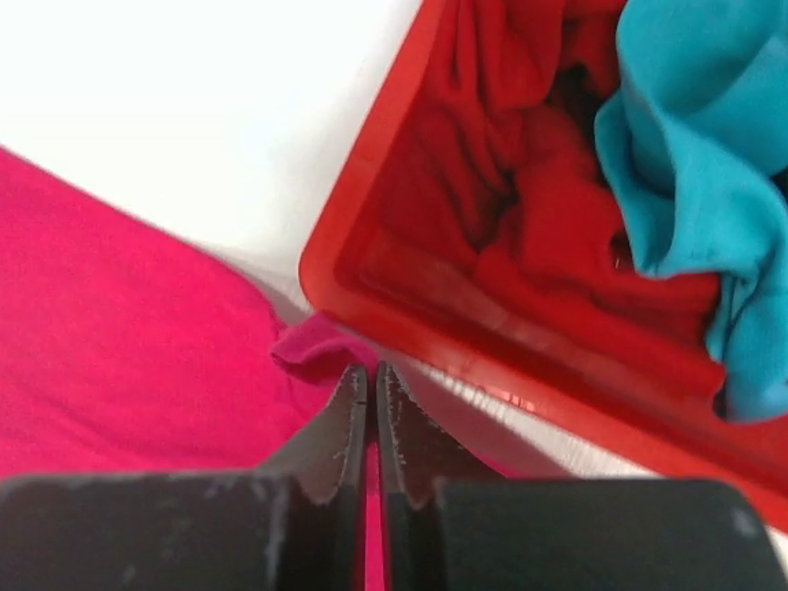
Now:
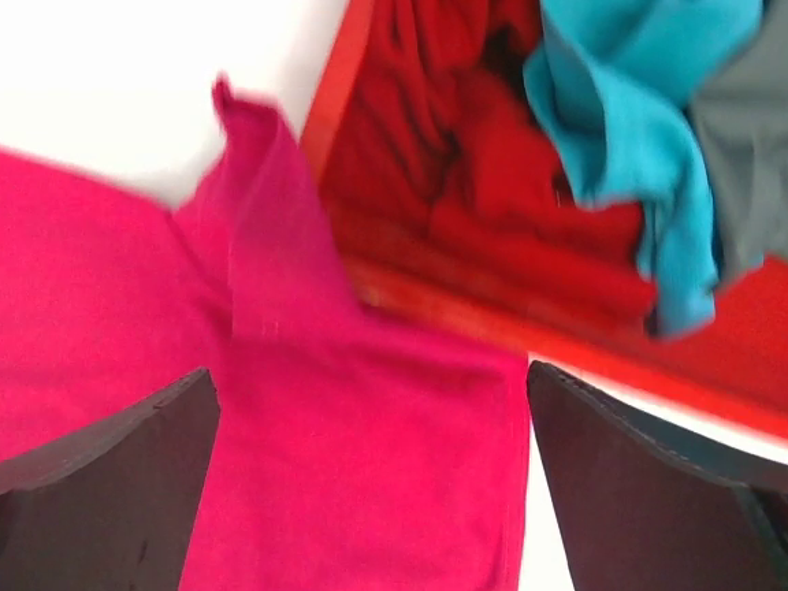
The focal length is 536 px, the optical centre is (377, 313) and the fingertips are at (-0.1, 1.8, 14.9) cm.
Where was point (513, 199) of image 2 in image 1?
[563, 257]
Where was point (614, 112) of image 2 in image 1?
[688, 178]
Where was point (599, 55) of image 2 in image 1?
[678, 111]
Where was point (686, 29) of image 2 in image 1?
out of view
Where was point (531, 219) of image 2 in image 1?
[585, 280]
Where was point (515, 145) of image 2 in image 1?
[574, 198]
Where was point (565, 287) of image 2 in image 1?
[618, 358]
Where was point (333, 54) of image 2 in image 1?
[385, 85]
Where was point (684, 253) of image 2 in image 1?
[764, 338]
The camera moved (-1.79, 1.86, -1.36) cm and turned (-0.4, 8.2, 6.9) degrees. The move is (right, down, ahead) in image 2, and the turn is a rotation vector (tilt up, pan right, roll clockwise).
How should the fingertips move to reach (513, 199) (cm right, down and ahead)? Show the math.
Same point in image 1: (563, 257)
Lens distortion: small
Corrected for the turn = (563, 257) rotated by (0.4, -8.2, -6.9) degrees = (473, 239)
Parallax in x = 473 - 513 = -40 px
Pixels from centre = 473 - 377 = 96 px
Depth = (focal length * move right - pixels from centre * move ahead) / parallax = (536 * (-1.79) - 96 * (-1.36)) / (-40) = (-959.44 - (-130.56)) / (-40) = -828.88 / (-40) = 20.7 cm
Right of the camera = (x - centre x) * depth / focal length = (513 - 377) * 20.7 / 536 = 5.3 cm
Down from the camera = (y - centre y) * depth / focal length = (199 - 313) * 20.7 / 536 = -4.4 cm
From the fingertips = (right, down, depth) - fingertips = (5.3, -4.4, 20.7) - (-0.1, 1.8, 14.9) = (5.4, -6.2, 5.8) cm
Between the fingers? no
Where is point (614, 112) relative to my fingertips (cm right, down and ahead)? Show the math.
Same point in image 1: (688, 178)
Lens distortion: small
Corrected for the turn = (688, 178) rotated by (0.4, -8.2, -6.9) degrees = (576, 153)
Parallax in y = 153 - 112 = 41 px
Pixels from centre = 153 - 313 = -160 px
Depth = (focal length * move down - pixels from centre * move ahead) / parallax = (536 * 1.86 - (-160) * (-1.36)) / 41 = (996.96 - 217.6) / 41 = 779.36 / 41 = 19.0 cm
Right of the camera = (x - centre x) * depth / focal length = (614 - 377) * 19.0 / 536 = 8.4 cm
Down from the camera = (y - centre y) * depth / focal length = (112 - 313) * 19.0 / 536 = -7.1 cm
From the fingertips = (right, down, depth) - fingertips = (8.4, -7.1, 19.0) - (-0.1, 1.8, 14.9) = (8.5, -8.9, 4.1) cm
Between the fingers? no
